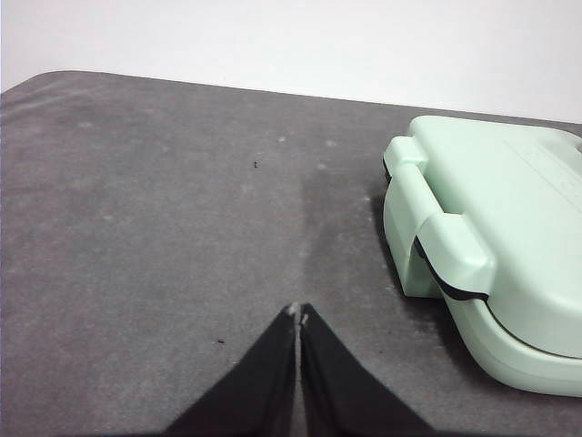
The point at (146, 149) is at a depth of 18 in.
Between the point at (245, 75) and the point at (387, 309), the object deeper in the scene is the point at (245, 75).
The direct distance between the point at (387, 309) and the point at (157, 233) works out to 8 in.
In this image, the depth of the point at (325, 51) is roughly 26 in.
Between the point at (503, 208) and the point at (56, 147), the one lying at greater depth is the point at (56, 147).
Judging by eye, the point at (157, 233) is 13 in from the camera.
The distance separating the point at (146, 149) and the point at (325, 51) is roughly 14 in.
